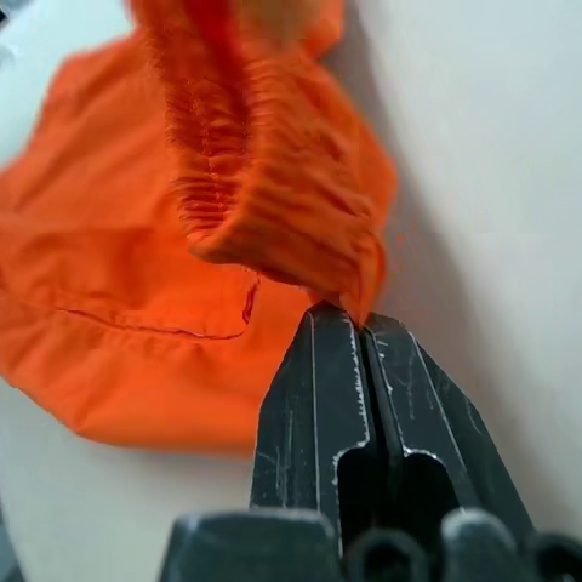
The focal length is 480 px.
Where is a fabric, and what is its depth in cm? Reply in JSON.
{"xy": [224, 152], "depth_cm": 9.6}
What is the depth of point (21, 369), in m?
0.168
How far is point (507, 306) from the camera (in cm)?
12.8
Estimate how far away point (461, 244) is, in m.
0.144
